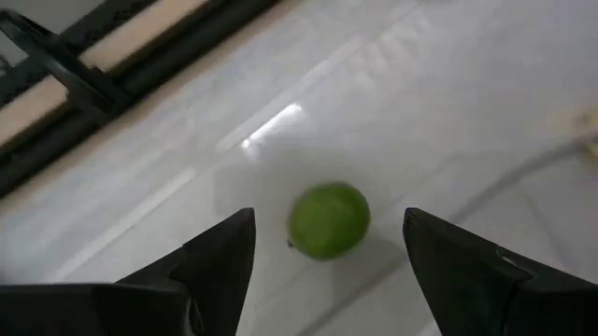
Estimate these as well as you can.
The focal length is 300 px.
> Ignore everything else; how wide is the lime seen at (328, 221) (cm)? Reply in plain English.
5.1 cm
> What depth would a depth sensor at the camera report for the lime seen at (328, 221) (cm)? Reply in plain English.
It's roughly 17.9 cm from the lens.
